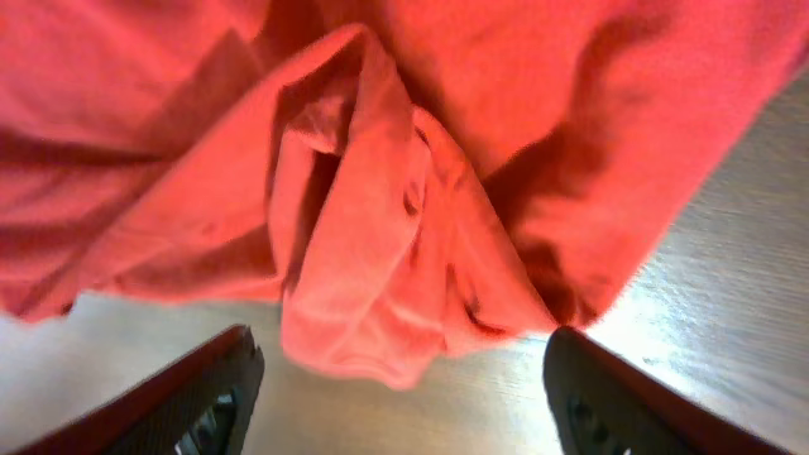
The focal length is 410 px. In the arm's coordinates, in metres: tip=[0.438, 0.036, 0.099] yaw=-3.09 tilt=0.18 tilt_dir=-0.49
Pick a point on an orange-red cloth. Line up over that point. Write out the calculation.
Orange-red cloth: at (413, 166)
Spot straight below the gripper: (432, 246)
Gap right in the image ≈ -0.008 m
Gap up in the image ≈ 0.034 m
Image right, in the arm's axes = (cos(yaw), sin(yaw)) = (cos(-3.09), sin(-3.09)) = (-0.999, -0.052)
Image up, in the arm's axes = (-sin(yaw), cos(yaw)) = (0.052, -0.999)
Move = gap right × image right + gap up × image up = -0.008 × (-0.999, -0.052) + 0.034 × (0.052, -0.999) = (0.010, -0.034) m
Target = tip + move = (0.438, 0.036) + (0.010, -0.034) = (0.448, 0.002) m
Length of the move = √(0.010² + (-0.034)²) = 0.035 m
Lined up before moving (within 0.02 m)? 0.035 ≥ 0.02, so no
